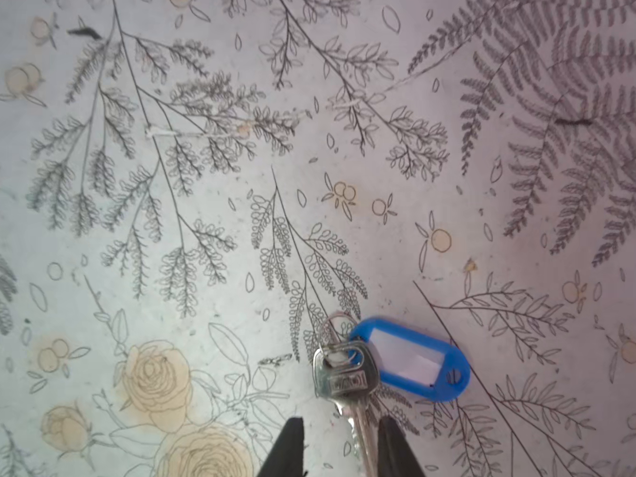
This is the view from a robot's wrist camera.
If we only count the gripper's forward direction, how far is the blue tag near (408, 381) from the fingertips? Use cm.
Answer:
~2.8 cm
need to line the fingers up with the blue tag near (408, 381), which way, left or right?
Answer:
right
